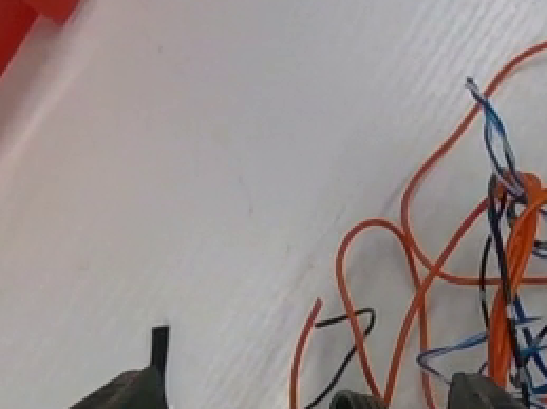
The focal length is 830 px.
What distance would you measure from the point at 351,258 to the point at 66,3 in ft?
0.390

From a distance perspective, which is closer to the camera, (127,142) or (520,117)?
(520,117)

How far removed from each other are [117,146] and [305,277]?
74 mm

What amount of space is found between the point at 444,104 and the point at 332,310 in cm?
7.2

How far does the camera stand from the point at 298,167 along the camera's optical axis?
10.23 inches

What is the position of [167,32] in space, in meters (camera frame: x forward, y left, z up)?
(0.271, 0.033, 0.054)

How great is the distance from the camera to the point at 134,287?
0.267 m

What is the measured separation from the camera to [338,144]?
0.258 meters

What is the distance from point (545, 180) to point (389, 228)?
0.049m

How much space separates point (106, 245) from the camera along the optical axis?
270 millimetres

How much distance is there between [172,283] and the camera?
0.265 metres

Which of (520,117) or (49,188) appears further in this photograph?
(49,188)

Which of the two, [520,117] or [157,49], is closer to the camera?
[520,117]

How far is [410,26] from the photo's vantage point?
257mm

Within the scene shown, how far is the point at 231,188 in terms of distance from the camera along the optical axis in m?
0.264

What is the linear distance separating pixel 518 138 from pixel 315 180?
63mm

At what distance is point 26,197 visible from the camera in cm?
27.6

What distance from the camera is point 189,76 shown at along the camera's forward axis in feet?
0.882

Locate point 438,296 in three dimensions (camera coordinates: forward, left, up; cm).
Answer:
(24.8, -5.0, -2.8)

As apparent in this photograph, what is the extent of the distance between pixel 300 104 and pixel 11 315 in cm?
11.6

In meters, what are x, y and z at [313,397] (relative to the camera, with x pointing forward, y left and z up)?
(0.253, -0.013, -0.060)
